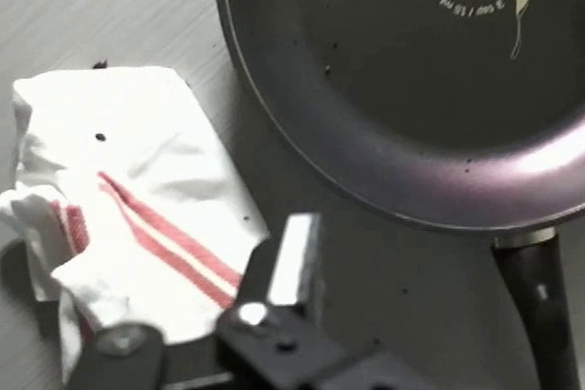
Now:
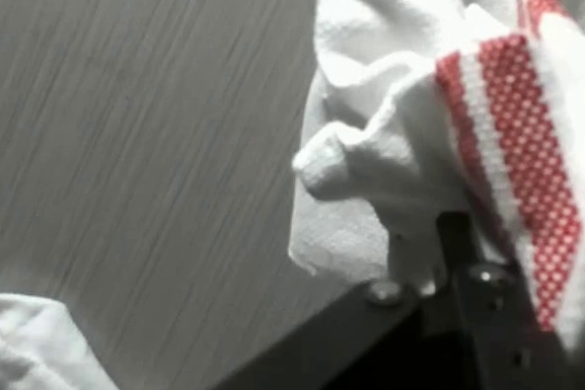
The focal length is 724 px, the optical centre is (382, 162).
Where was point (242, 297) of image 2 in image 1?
[14, 338]
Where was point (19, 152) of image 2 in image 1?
out of view
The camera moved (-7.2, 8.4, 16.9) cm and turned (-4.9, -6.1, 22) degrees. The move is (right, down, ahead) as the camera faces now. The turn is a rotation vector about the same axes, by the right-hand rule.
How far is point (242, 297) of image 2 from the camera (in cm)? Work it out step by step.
In image 1: (14, 338)
Lens distortion: small
With the camera's turn undone = (14, 338) rotated by (4.9, 6.1, -22) degrees = (186, 371)
Shift in y = 371 - 297 = 74 px
Pixels from centre = 371 - 162 = 209 px
Depth = (focal length * move down - pixels from centre * move ahead) / shift = (724 * 8.4 - 209 * 16.9) / 74 = (6081.6 - 3532.1) / 74 = 2549.5 / 74 = 34.5 cm
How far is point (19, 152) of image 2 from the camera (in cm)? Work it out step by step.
In image 1: out of view, so can't triangulate
Depth by eye ≈ 30.8 cm
